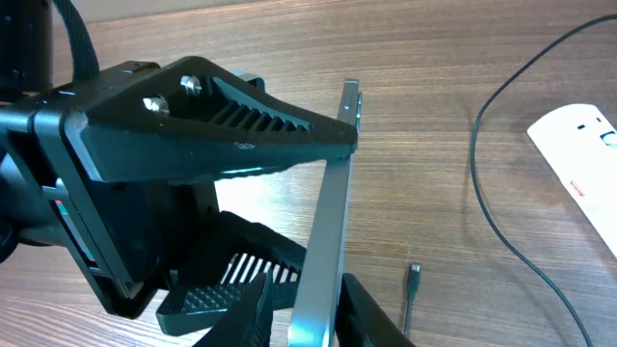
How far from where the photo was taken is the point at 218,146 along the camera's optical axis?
9.4 centimetres

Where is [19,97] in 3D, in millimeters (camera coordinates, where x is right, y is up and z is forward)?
(-133, 35, 144)

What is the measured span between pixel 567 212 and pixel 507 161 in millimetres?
79

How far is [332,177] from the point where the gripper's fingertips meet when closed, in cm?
3.5

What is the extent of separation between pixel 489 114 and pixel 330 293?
393mm

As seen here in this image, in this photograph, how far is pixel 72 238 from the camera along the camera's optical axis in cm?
11.3

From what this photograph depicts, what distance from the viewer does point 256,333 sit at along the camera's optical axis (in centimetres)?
7.0

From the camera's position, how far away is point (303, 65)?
0.46 metres

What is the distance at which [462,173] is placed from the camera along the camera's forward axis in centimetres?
37.2

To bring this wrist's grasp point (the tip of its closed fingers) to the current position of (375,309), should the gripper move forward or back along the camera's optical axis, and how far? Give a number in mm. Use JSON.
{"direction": "back", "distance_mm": 26}

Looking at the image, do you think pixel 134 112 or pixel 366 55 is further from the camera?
pixel 366 55

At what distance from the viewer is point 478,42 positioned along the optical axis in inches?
16.04

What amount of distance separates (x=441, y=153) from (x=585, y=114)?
0.490 ft

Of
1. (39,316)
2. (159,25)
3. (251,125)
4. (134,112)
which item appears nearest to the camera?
(134,112)

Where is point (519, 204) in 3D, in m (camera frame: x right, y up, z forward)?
(0.241, -0.036, 0.349)

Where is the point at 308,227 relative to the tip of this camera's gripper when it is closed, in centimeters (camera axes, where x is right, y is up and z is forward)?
(0.5, -3.6, 30.5)

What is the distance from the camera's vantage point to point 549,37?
0.39 m

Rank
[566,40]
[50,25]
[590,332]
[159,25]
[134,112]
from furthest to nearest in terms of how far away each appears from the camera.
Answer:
[159,25] → [566,40] → [590,332] → [50,25] → [134,112]

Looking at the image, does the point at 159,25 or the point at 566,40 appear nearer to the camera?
the point at 566,40

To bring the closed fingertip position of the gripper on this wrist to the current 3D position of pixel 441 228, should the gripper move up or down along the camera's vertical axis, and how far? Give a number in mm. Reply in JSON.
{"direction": "down", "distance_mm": 31}

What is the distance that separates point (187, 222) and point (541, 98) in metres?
0.42

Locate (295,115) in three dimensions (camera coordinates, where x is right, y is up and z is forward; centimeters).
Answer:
(-0.4, 2.1, 11.4)

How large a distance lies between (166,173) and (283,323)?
1.107 ft

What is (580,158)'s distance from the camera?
1.046 feet

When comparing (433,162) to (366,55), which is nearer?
(433,162)

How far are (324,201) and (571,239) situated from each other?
36.8 cm

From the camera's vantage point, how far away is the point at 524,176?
0.35 metres
